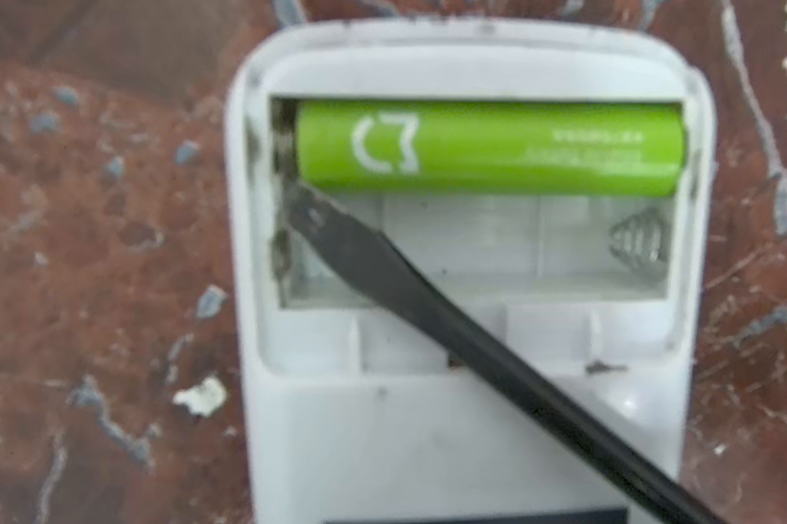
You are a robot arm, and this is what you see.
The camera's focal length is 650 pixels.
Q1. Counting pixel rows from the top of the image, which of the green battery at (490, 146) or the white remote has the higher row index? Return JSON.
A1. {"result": "the white remote"}

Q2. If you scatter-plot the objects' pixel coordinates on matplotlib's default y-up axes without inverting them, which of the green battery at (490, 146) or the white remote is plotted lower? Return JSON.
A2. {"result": "the green battery"}

